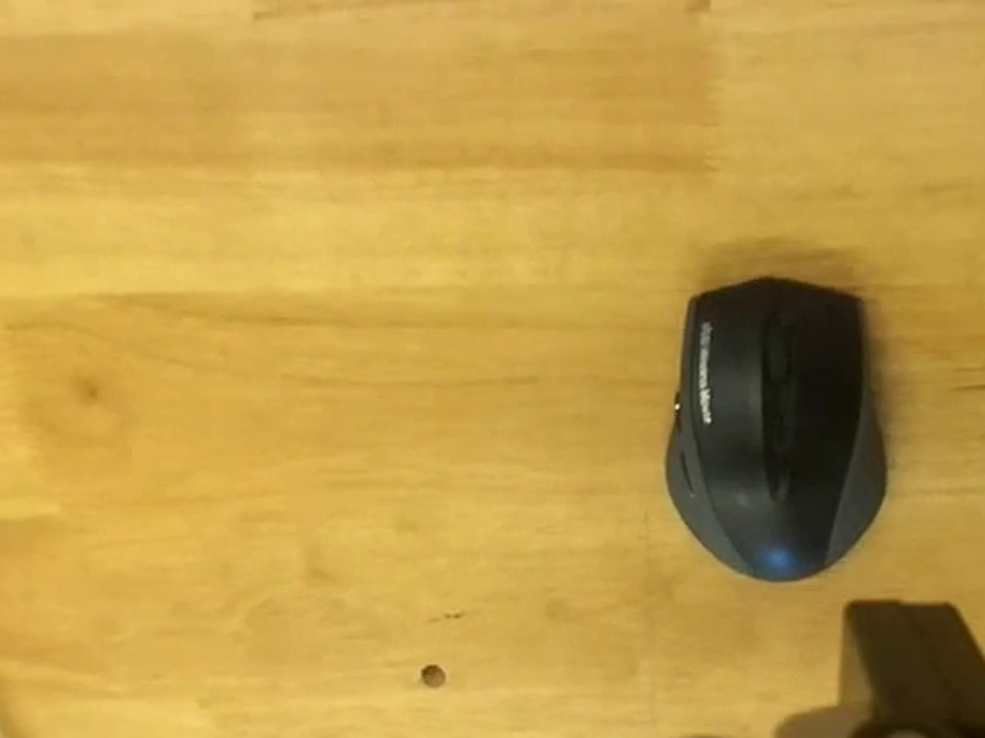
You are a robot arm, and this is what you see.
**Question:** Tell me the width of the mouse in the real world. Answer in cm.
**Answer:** 6.3 cm

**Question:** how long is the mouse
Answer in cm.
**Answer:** 9.4 cm

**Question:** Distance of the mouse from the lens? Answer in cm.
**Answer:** 38.2 cm

